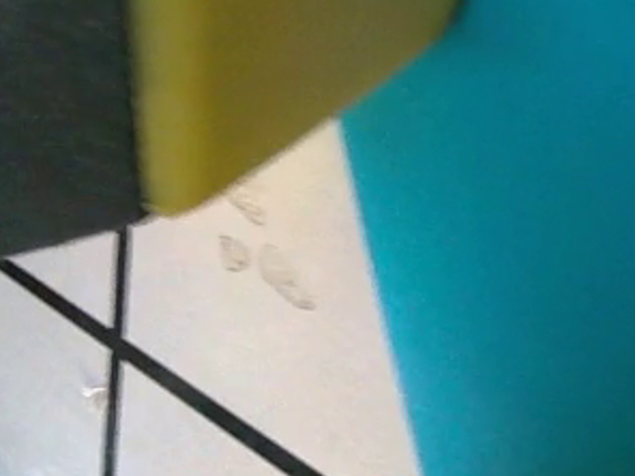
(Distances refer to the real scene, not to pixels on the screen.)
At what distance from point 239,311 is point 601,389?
59mm

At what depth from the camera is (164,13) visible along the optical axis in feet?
0.217

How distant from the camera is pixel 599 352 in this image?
84 mm

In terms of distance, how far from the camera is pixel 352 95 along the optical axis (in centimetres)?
8.5

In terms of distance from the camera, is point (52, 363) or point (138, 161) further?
point (52, 363)

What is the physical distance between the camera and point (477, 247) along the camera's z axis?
0.310ft

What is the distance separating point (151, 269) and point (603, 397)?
80mm

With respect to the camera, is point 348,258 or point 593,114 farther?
point 348,258

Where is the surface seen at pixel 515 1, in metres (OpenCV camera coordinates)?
(0.020, -0.024, 0.086)

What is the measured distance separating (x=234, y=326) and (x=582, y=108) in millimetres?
64

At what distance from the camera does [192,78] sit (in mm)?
70

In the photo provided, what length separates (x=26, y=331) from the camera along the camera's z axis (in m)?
0.173

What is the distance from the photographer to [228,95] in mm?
73

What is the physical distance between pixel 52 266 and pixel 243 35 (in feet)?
0.335

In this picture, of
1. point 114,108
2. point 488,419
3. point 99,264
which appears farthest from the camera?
point 99,264

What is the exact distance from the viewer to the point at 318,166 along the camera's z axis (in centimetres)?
11.0

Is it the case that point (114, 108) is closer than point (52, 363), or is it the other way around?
point (114, 108)

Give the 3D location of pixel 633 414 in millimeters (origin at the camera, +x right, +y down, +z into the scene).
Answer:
(32, 18, 81)

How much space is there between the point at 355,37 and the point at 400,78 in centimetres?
1.8

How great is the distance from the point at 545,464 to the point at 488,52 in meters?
0.045

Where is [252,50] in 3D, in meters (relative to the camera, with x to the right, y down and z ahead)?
(-0.005, -0.015, 0.072)

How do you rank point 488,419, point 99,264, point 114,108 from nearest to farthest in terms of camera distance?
point 114,108 → point 488,419 → point 99,264

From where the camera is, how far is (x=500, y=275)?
0.093 m
